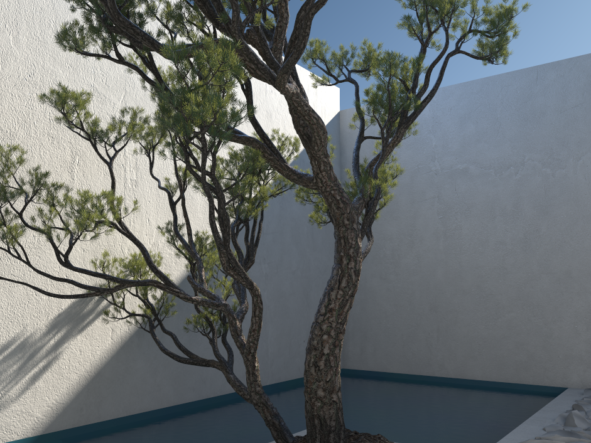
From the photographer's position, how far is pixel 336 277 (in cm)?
246

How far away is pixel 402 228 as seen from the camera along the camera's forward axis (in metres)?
5.51

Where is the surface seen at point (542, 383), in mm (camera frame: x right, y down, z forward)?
(2075, 1364, 4608)

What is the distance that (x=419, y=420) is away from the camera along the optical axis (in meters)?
3.56

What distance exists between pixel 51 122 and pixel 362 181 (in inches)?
75.0

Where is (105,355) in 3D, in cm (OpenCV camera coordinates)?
(-120, 84, 344)

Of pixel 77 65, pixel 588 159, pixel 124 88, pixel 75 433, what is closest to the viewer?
pixel 75 433

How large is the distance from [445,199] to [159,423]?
3266mm

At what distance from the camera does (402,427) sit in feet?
11.1

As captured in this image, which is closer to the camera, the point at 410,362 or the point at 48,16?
the point at 48,16

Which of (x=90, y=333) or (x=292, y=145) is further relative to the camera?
(x=292, y=145)

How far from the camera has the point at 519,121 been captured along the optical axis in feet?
16.3

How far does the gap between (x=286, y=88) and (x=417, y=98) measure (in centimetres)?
98

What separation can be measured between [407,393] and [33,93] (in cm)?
352

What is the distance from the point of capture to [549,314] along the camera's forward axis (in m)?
4.64

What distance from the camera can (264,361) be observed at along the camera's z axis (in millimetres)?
4702

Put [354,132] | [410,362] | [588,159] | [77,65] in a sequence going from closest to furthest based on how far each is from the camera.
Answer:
[77,65] < [588,159] < [410,362] < [354,132]

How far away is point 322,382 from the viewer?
236cm

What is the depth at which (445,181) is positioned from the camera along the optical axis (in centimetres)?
530

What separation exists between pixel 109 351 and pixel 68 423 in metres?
0.49

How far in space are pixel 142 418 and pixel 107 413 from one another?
286mm

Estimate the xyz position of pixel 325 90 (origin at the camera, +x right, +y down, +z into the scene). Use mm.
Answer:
(306, -1357, 5864)

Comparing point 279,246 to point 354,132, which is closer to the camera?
point 279,246
